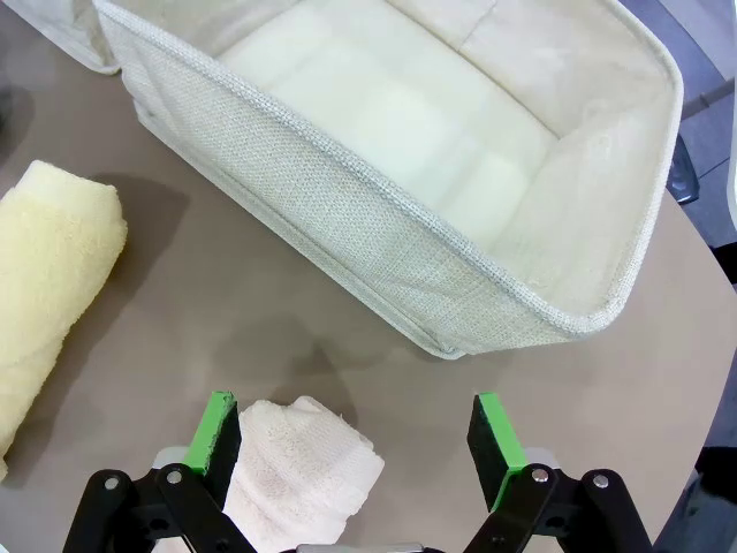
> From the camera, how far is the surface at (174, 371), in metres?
Roughly 0.223 metres.
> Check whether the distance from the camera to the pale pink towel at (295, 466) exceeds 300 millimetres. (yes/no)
No
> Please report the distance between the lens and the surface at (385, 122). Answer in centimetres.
I'd estimate 26.6 centimetres.
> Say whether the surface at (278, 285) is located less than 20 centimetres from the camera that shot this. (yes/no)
No
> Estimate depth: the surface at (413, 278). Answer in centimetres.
Somewhere near 17.3 centimetres.
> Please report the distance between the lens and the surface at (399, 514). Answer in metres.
It's roughly 0.239 metres from the lens.
